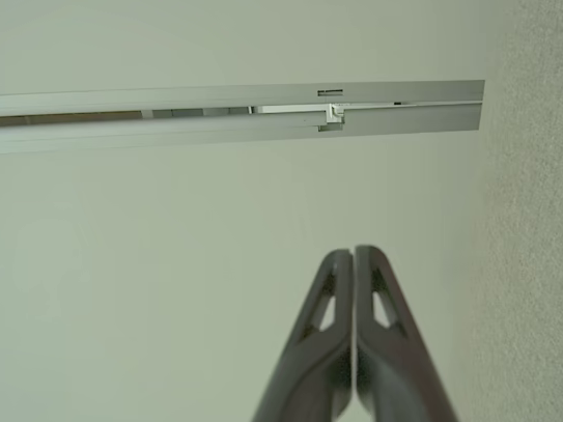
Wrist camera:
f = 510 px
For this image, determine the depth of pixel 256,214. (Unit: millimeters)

808mm

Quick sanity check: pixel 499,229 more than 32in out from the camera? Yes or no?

No

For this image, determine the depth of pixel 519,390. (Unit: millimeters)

314mm

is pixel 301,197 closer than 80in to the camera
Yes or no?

Yes

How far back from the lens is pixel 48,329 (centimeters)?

92.2cm

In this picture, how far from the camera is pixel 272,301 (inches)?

35.1in

